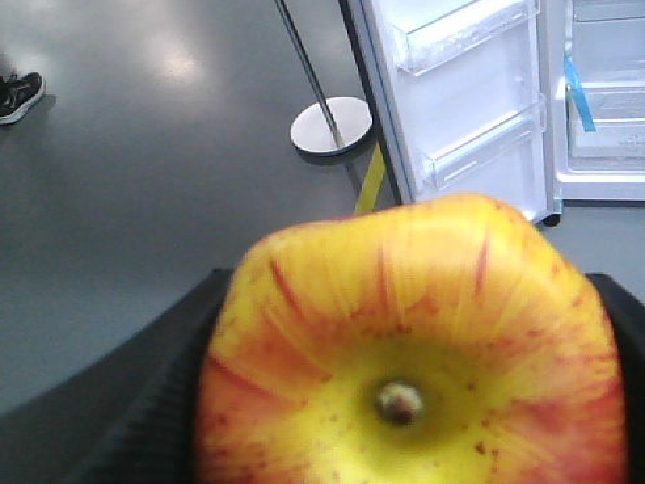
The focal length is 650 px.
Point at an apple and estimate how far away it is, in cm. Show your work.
Position in the image: (408, 361)
Opposite edges: (210, 342), (614, 342)
Apparent size = 614 - 210 = 404 px
True size: about 5.8 cm
Distance = focal length * true size / apparent size = 650 * 5.8 / 404 = 9.3 cm
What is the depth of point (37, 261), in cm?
190.4
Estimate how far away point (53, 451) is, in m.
0.07
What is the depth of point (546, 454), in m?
0.09
